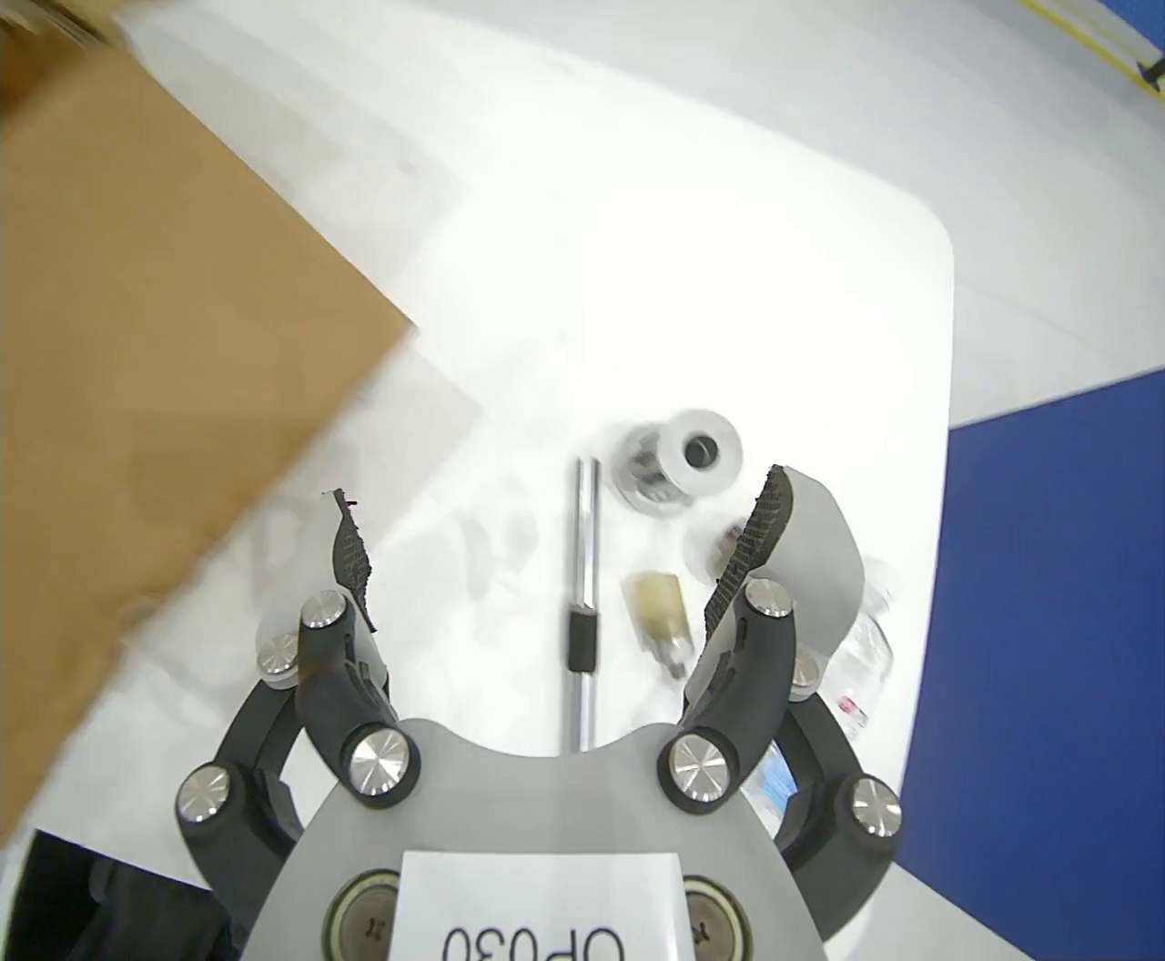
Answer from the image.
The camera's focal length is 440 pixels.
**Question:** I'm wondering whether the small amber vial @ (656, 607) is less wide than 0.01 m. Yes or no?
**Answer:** no

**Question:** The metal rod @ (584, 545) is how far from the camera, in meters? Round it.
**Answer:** Estimated at 0.27 m.

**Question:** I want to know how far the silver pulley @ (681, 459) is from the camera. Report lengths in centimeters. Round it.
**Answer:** Around 22 cm.

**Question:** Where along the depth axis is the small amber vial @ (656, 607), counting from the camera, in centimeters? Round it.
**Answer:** Around 25 cm.

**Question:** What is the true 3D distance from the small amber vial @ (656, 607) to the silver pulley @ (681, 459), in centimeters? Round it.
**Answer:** About 9 cm.

